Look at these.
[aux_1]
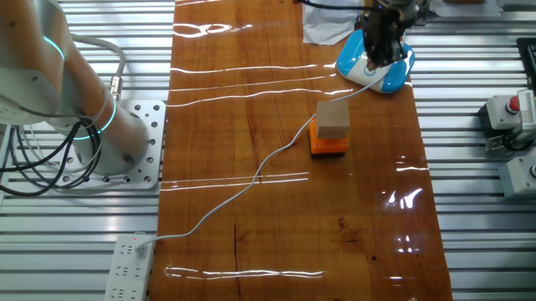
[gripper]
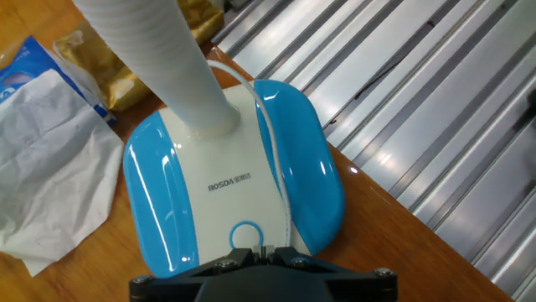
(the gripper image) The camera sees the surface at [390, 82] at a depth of 349 mm.
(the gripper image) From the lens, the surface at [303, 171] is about 303 mm away.
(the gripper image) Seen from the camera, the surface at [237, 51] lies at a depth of 364 mm.
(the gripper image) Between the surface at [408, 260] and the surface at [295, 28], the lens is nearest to the surface at [408, 260].
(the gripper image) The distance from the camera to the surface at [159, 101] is 353 mm.
